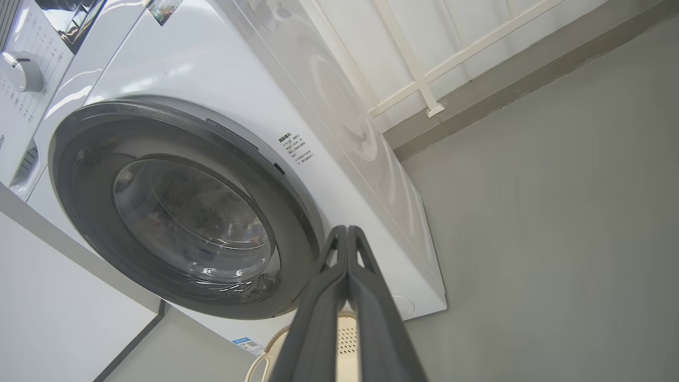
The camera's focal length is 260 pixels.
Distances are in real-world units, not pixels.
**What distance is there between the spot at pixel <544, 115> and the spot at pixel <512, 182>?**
about 31.0 centimetres

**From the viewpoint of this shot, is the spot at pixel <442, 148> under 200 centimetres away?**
yes

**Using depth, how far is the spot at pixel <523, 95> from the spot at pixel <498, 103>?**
about 9.0 centimetres

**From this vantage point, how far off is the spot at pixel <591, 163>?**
about 57.7 centimetres

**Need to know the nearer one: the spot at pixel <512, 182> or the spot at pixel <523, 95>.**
the spot at pixel <512, 182>

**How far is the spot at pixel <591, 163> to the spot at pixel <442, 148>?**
about 49.1 centimetres

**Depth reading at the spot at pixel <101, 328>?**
about 132.2 centimetres

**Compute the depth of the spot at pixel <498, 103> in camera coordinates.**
about 97.5 centimetres

